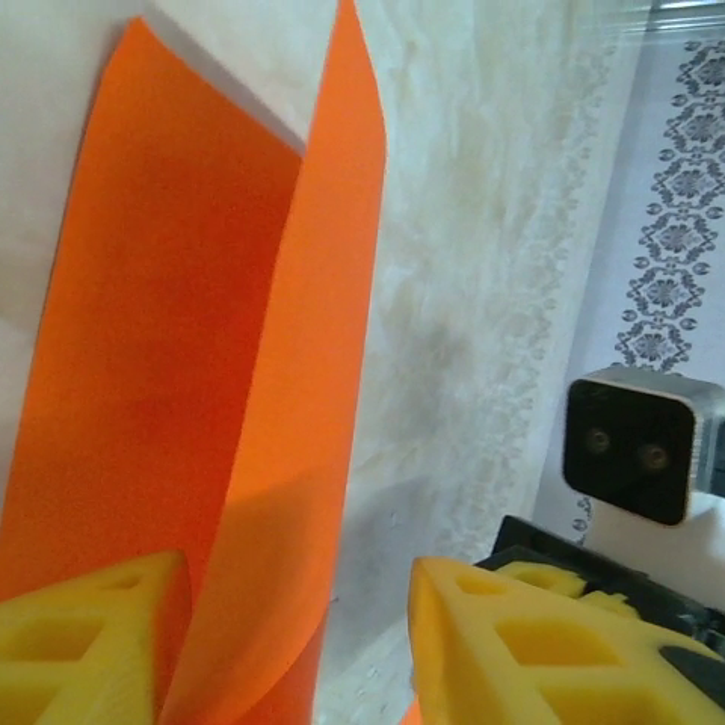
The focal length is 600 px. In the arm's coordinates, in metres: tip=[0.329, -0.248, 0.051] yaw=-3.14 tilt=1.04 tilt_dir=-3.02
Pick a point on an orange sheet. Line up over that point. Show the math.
Orange sheet: pixel (189, 407)
Spot straight below the gripper: (151, 523)
Gap right in the image ~ 0.013 m
Gap up in the image ~ 0.018 m
Image right, in the arm's axes = (cos(yaw), sin(yaw)) = (cos(-3.14), sin(-3.14)) = (-1.000, -0.002)
Image up, in the arm's axes = (-sin(yaw), cos(yaw)) = (0.002, -1.000)
Move = gap right * image right + gap up * image up = 0.013 * (-1.000, -0.002) + 0.018 * (0.002, -1.000) = (-0.013, -0.018) m
Goal = tip + move = (0.329, -0.248) + (-0.013, -0.018) = (0.316, -0.266) m
Length of the move = sqrt((-0.013)**2 + (-0.018)**2) = 0.022 m
Lined up before the move (within 0.02 m)? 0.022 >= 0.02, so no
